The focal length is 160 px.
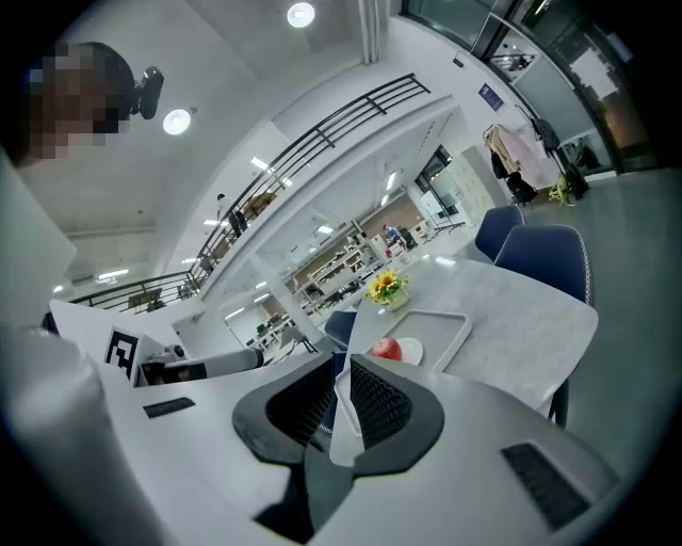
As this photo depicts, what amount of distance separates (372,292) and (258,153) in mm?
4486

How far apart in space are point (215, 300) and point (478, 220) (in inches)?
293.33

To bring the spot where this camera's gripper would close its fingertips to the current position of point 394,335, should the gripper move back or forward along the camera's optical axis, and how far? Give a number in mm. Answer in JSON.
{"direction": "forward", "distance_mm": 424}

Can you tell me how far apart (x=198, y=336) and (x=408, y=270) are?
239.62 inches

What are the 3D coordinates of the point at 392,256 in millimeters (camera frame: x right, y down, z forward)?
(1687, -660, 5185)

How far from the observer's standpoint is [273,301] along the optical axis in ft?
20.054

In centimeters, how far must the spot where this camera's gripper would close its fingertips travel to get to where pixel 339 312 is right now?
103.3

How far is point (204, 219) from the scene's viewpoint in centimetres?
366.5

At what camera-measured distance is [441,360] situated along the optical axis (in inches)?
11.67

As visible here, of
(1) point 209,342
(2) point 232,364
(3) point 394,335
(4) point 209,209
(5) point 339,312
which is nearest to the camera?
(2) point 232,364

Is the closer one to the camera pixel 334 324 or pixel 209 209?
pixel 334 324

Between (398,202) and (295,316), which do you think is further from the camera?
(398,202)

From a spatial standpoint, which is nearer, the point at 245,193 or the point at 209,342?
the point at 245,193

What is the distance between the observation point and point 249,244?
313.3cm

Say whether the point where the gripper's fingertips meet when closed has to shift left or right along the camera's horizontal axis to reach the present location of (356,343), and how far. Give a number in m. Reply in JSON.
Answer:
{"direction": "right", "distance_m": 0.072}

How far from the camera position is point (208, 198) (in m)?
3.444

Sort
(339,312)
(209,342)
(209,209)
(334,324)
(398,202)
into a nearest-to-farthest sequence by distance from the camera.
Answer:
(334,324)
(339,312)
(209,209)
(209,342)
(398,202)

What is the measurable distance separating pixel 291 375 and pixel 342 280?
3026mm

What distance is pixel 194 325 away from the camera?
395.7cm

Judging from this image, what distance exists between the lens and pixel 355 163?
99.18 inches

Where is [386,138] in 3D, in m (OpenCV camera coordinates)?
(0.801, -2.498, 2.325)

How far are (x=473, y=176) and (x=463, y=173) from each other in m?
0.311

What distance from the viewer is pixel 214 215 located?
374.8 centimetres

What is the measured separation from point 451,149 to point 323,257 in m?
4.237

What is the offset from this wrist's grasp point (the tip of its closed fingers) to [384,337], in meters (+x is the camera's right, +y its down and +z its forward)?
(0.158, 0.165, 0.437)

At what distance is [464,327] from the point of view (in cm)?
32.4

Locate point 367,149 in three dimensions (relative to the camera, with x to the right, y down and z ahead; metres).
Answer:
(0.449, -2.260, 2.423)
